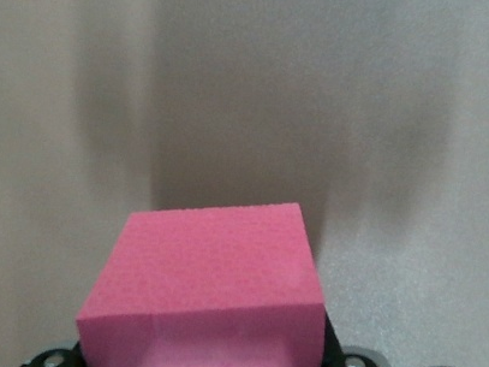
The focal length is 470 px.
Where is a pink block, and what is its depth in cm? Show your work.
Location: (201, 320)
Edge pixels: (77, 323), (323, 323)
Apparent size = 323 - 77 = 246 px
True size: about 6.0 cm
Depth = focal length * true size / apparent size = 470 * 6.0 / 246 = 11.5 cm
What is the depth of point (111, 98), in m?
0.191
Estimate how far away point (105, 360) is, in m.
0.116
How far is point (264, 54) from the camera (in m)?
0.176
